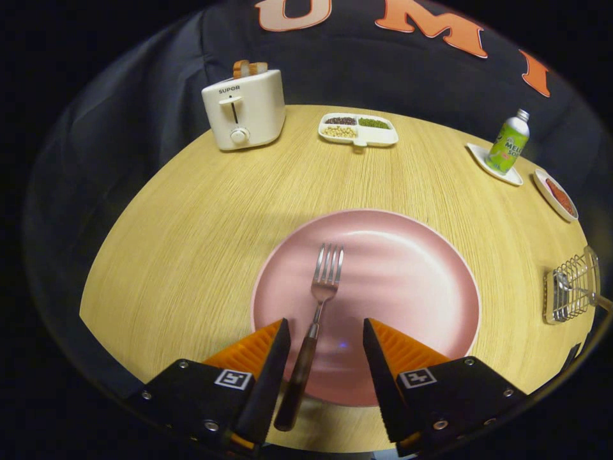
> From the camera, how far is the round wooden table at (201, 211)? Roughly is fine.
28 centimetres
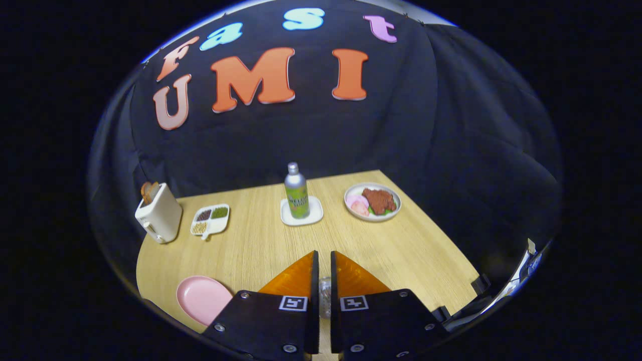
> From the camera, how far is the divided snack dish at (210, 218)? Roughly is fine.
49 centimetres
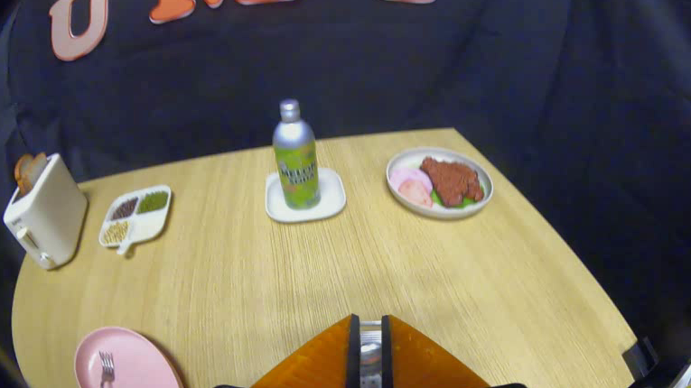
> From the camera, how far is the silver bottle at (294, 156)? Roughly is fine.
43 centimetres
